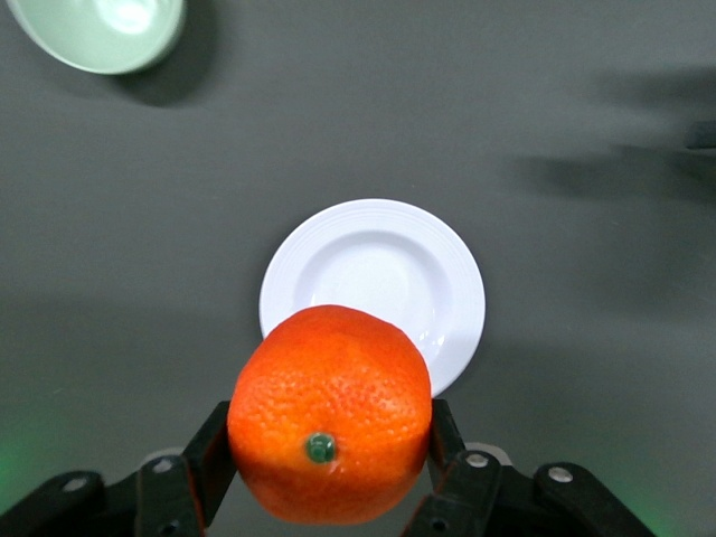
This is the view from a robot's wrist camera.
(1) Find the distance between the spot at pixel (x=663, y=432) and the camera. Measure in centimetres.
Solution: 50.0
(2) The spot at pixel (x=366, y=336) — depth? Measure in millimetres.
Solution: 144
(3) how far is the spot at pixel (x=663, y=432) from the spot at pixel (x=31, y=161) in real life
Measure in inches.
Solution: 29.2
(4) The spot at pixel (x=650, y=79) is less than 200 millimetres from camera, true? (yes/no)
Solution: no
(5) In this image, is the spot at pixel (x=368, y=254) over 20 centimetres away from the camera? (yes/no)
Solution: yes
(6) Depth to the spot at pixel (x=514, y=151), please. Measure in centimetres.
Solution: 43.1
